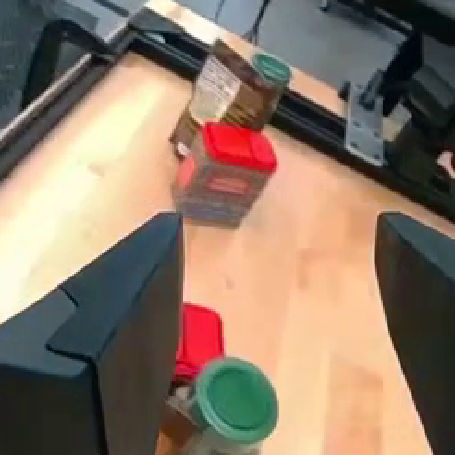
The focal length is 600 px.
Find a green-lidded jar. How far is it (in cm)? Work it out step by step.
Location: (233, 398)
Edges: (189, 411), (276, 420)
Span in pixels = √((276 − 189)² + (420 − 411)²) = 87 px
True span ≈ 4.3 cm
Depth = focal length × true span / span in pixels = 600 × 4.3 / 87 = 29.7 cm
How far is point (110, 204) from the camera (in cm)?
50.5
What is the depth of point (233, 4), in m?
3.053
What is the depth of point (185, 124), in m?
0.587
